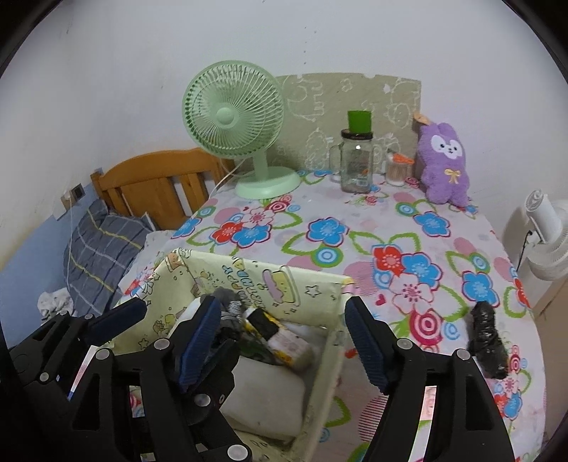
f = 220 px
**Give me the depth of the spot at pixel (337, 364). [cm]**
About 12.0 centimeters from the camera.

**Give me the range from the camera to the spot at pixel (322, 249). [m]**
Depth: 0.345 meters.

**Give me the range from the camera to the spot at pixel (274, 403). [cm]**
Approximately 12.8 centimeters.

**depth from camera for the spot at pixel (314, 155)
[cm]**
I'd estimate 58.7 centimeters.

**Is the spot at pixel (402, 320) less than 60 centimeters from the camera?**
yes

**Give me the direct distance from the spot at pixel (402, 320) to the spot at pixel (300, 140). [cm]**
approx 52.3 centimeters

